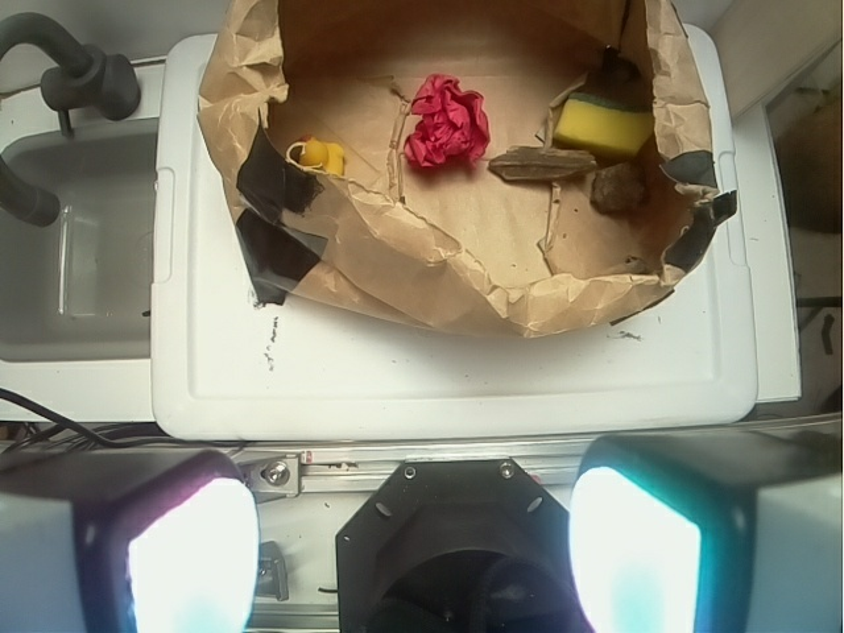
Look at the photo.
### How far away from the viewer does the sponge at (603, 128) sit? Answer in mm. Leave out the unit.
266

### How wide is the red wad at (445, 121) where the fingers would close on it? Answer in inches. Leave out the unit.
1.7

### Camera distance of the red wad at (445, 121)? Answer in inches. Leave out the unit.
10.5

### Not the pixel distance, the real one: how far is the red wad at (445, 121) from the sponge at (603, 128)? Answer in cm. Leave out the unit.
10.0

